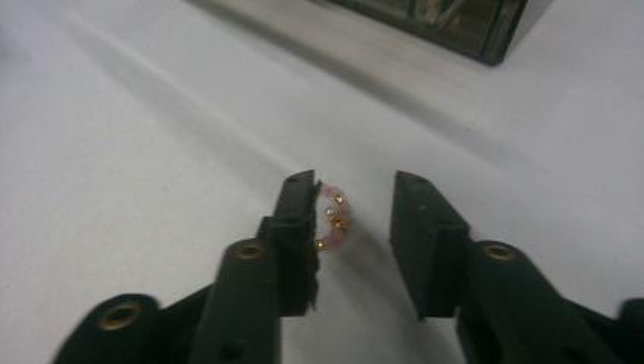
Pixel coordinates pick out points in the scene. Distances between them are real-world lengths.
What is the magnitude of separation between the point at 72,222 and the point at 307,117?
11.2 cm

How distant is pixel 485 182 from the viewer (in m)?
0.128

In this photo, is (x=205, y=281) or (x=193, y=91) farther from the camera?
(x=193, y=91)

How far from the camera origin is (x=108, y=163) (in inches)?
6.10

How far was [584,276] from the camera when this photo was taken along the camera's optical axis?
10.8 centimetres

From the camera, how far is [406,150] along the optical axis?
13.9 cm

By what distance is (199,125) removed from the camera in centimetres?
16.0

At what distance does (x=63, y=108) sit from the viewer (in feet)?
0.581

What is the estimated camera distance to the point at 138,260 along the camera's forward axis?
0.129m

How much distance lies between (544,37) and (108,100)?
0.741 feet

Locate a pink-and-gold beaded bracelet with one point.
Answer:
[334, 217]

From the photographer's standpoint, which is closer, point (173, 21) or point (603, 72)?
point (603, 72)

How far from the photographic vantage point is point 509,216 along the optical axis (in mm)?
120

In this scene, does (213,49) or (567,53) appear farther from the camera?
(213,49)

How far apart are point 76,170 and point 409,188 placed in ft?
0.507

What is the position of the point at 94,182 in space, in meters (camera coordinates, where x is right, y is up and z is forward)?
(-0.104, -0.001, 0.150)

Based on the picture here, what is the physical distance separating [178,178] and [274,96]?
59 mm

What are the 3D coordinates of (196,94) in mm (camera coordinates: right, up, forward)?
(-64, 45, 170)
